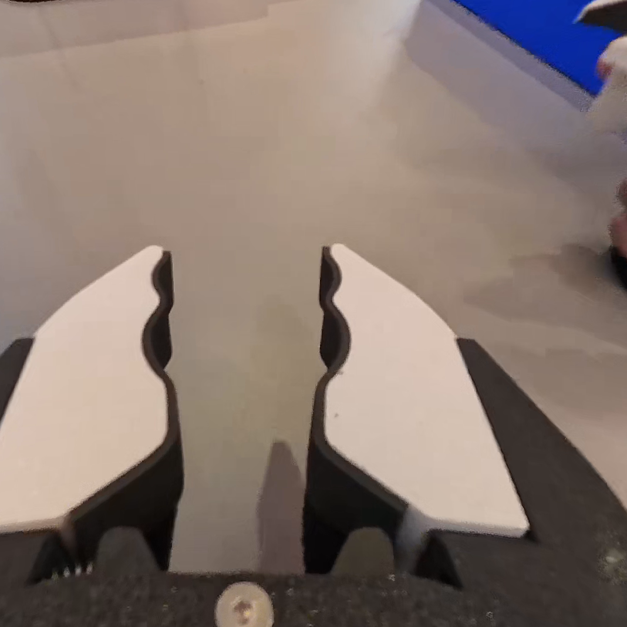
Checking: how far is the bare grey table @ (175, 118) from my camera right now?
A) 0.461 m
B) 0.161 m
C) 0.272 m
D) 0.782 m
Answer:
C
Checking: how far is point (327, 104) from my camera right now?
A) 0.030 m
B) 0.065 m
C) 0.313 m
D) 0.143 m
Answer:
C
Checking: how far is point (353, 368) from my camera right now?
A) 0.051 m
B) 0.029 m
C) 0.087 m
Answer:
C
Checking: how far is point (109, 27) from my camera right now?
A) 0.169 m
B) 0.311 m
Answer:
B
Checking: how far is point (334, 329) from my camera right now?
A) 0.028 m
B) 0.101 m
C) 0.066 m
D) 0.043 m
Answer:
B
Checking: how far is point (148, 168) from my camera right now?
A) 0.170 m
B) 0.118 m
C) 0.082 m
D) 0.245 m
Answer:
D
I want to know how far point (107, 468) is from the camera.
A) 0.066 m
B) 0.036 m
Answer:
A
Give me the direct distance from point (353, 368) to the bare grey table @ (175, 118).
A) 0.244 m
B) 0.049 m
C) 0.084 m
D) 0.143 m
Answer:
A
